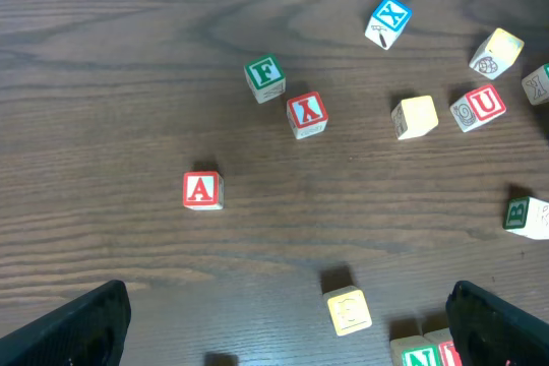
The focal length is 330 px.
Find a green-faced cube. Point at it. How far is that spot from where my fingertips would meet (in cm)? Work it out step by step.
Where the fingertips would meet: at (282, 300), depth ≈ 9.5 cm
Green-faced cube: at (264, 72), depth ≈ 30.6 cm
Ahead = object depth - fingertip depth = 30.6 - 9.5 = 21.1 cm
Right of the fingertips ≈ -1.9 cm
Down from the fingertips ≈ -13.7 cm
Distance = √(ahead² + right² + down²) = √(21.1² + (-1.9)² + (-13.7)²) = 25.2 cm
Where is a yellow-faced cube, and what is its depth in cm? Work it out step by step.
Position in the image: (346, 299)
Opposite edges: (341, 289), (355, 330)
Size in the image = √((355 - 341)² + (330 - 289)²) = 43 px
Actual size ≈ 3.4 cm
Depth = focal length × actual size / size in the image = 330 × 3.4 / 43 = 26.1 cm
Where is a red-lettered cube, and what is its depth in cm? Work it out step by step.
Position in the image: (203, 188)
Opposite edges: (183, 191), (223, 191)
Size in the image = 223 - 183 = 40 px
Actual size ≈ 3.4 cm
Depth = focal length × actual size / size in the image = 330 × 3.4 / 40 = 28.1 cm
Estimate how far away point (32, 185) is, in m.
0.32
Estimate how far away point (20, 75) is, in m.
0.34
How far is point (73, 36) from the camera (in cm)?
34.5
